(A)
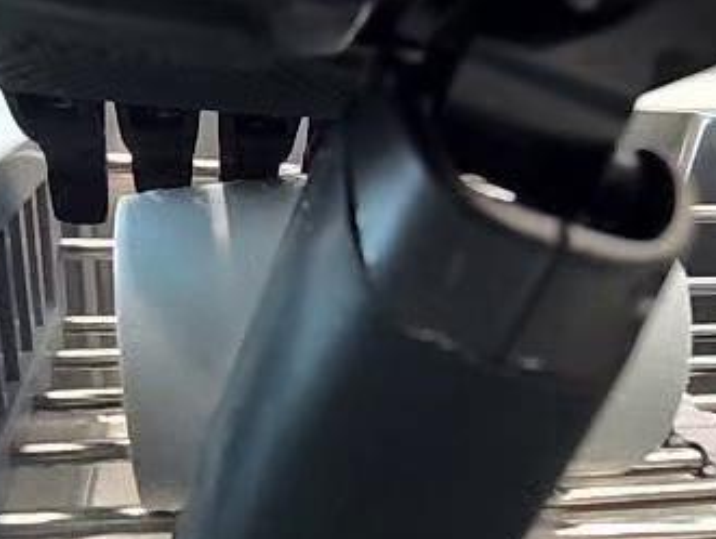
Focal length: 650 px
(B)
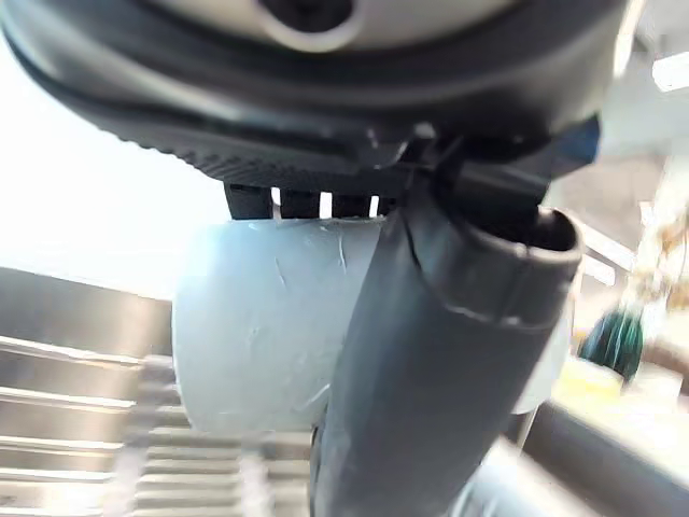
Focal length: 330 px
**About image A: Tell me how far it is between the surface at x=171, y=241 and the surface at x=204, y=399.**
26 mm

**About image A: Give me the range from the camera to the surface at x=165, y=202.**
110 mm

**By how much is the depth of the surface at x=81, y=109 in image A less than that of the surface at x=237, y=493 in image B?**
155 mm

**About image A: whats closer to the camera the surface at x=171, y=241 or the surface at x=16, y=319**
The surface at x=171, y=241

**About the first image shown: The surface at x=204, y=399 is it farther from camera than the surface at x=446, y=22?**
Yes

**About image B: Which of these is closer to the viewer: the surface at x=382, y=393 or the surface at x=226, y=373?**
The surface at x=382, y=393

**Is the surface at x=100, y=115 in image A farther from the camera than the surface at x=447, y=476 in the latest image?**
Yes

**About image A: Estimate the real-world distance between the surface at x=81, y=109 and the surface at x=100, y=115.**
4 mm

